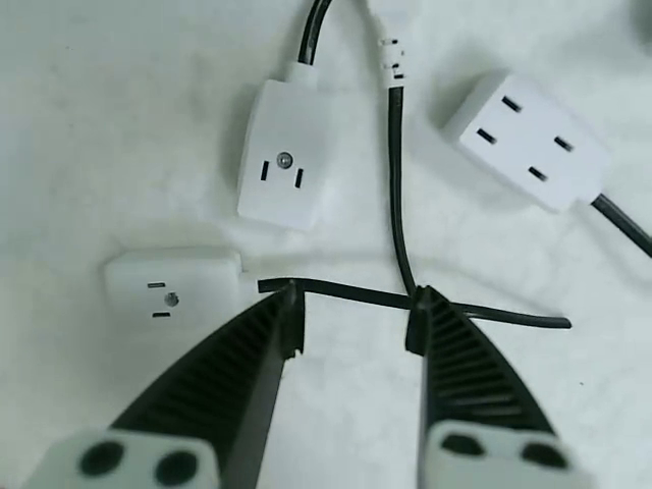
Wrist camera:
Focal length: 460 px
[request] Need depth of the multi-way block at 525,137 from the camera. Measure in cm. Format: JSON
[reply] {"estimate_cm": 15.2}
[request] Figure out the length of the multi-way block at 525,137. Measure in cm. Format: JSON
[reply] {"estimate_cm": 5.7}
